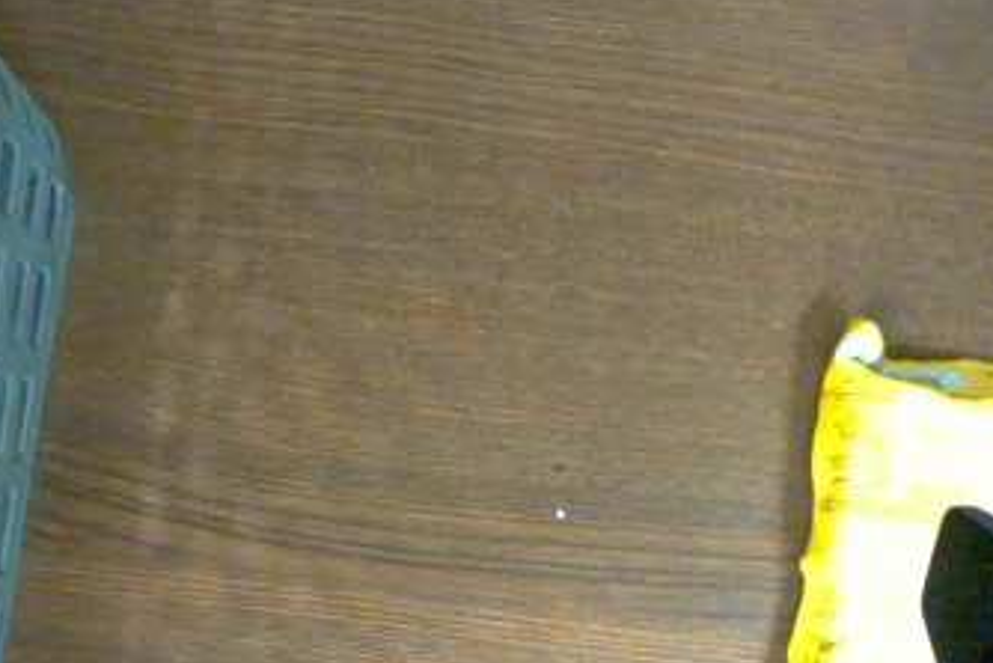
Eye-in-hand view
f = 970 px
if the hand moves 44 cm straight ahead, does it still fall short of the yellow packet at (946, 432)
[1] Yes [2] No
2
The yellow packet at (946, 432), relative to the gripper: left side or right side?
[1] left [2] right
2
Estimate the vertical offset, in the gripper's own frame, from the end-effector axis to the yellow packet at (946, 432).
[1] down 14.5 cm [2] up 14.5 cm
1
